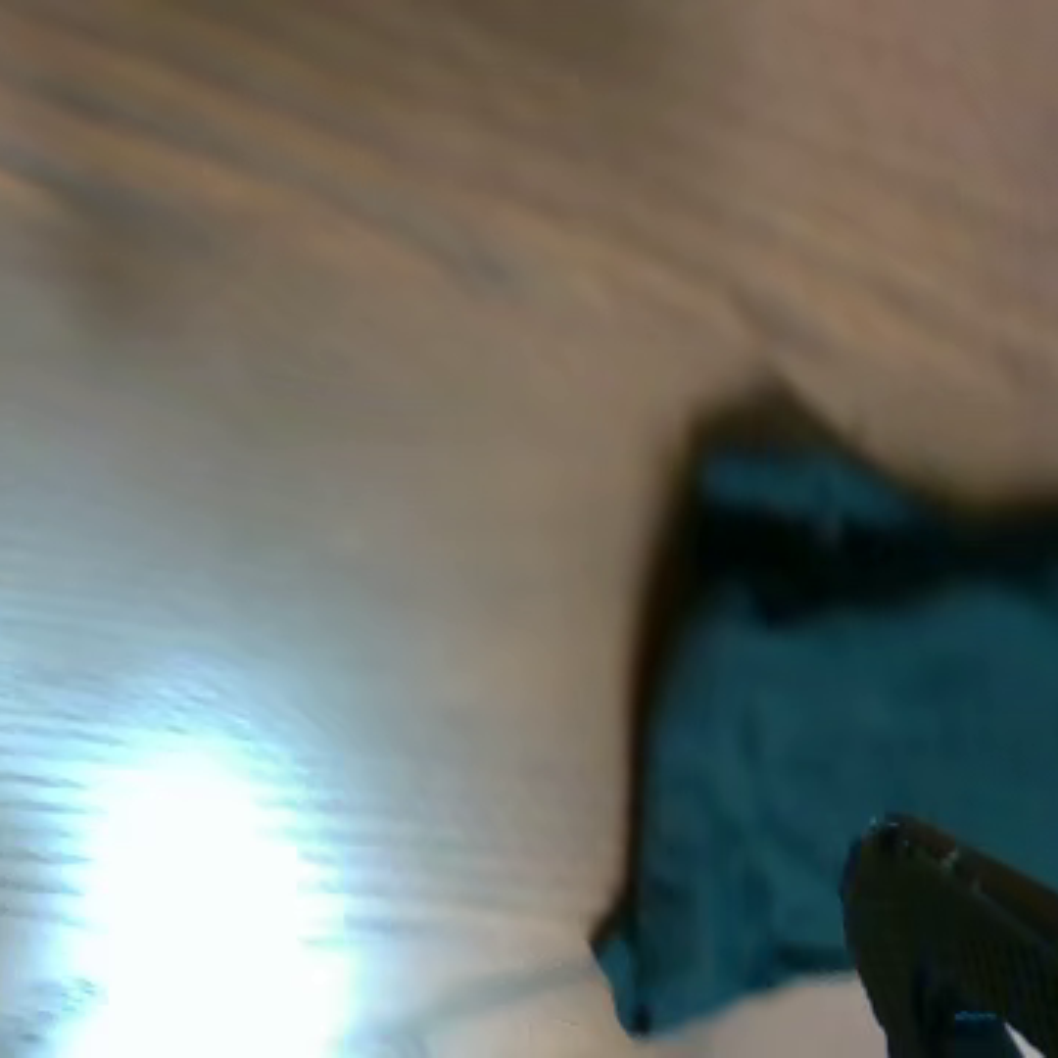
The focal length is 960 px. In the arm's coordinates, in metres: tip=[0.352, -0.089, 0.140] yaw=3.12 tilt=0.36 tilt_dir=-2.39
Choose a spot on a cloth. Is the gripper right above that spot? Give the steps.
Cloth: at (936, 665)
Spot straight below the gripper: (235, 545)
Error right in the picture ~ 0.193 m
Error up in the picture ~ -0.039 m
Picture right, in the arm's axes = (cos(yaw), sin(yaw)) = (cos(3.12), sin(3.12)) = (-1.000, 0.022)
Picture up, in the arm's axes = (-sin(yaw), cos(yaw)) = (-0.022, -1.000)
Move = error right * picture right + error up * picture up = 0.193 * (-1.000, 0.022) + (-0.039) * (-0.022, -1.000) = (-0.192, 0.043) m
Target = tip + move = (0.352, -0.089) + (-0.192, 0.043) = (0.160, -0.046) m
Length of the move = sqrt((-0.192)**2 + 0.043**2) = 0.197 m
Lined up (within 0.02 m)? 0.197 >= 0.02, so no
